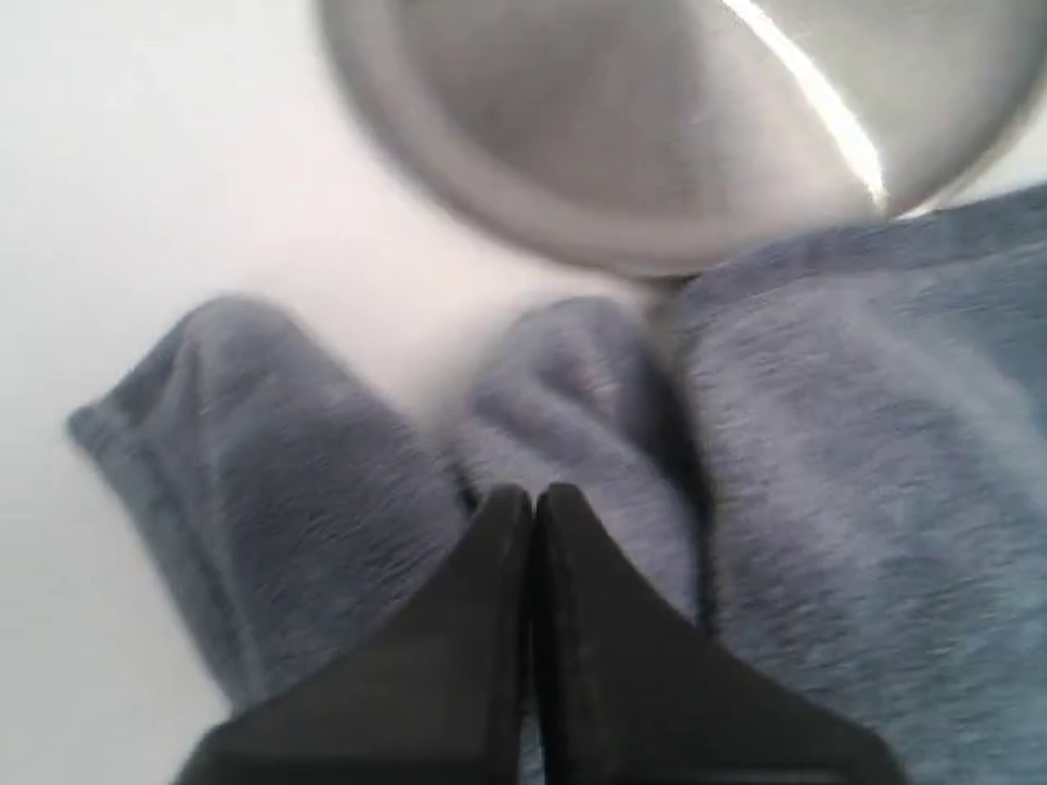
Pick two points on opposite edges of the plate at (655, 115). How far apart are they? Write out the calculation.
Physical span: about 20.6 cm
Opposite edges: (375, 139), (1006, 139)
Apparent span = 1006 - 375 = 631 px
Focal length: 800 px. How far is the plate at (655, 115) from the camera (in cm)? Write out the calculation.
Depth = focal length * physical span / apparent span = 800 * 20.6 / 631 = 26.1 cm
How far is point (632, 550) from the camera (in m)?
0.190
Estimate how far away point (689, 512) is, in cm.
21.0
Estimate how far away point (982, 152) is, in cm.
25.0
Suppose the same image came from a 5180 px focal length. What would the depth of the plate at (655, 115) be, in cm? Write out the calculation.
Depth = focal length * physical span / apparent span = 5180 * 20.6 / 631 = 169.1 cm
